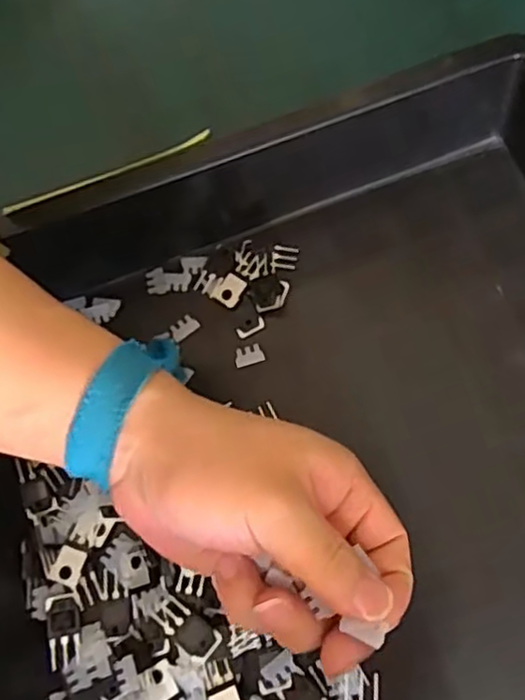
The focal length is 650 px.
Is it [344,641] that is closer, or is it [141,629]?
[344,641]

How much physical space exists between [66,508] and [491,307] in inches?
10.11

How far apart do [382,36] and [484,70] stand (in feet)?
0.516

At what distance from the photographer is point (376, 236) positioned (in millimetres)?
374

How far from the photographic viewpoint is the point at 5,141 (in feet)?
1.559

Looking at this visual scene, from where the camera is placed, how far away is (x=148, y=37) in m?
0.491

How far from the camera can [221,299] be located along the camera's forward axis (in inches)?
14.98

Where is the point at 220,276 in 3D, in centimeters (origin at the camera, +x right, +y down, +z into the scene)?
(-2.1, -4.4, 38.5)

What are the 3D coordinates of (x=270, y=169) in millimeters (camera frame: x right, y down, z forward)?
(7, -106, 376)

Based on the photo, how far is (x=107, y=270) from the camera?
400mm

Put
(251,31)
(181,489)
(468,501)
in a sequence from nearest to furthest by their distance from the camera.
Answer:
(181,489) → (468,501) → (251,31)

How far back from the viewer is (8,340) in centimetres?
27.9

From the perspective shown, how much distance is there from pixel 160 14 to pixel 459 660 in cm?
47.6

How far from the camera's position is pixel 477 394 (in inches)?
13.72

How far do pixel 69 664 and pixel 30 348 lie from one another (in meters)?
0.169

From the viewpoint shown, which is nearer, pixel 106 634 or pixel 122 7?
pixel 106 634

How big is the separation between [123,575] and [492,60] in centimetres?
32.9

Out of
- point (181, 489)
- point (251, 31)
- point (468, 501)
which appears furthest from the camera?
point (251, 31)

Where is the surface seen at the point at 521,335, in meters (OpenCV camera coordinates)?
(0.148, -0.009, 0.348)

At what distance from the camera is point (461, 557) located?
0.333 m

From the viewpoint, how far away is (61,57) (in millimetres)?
492

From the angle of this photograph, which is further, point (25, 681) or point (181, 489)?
point (25, 681)

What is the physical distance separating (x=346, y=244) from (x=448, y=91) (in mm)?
102
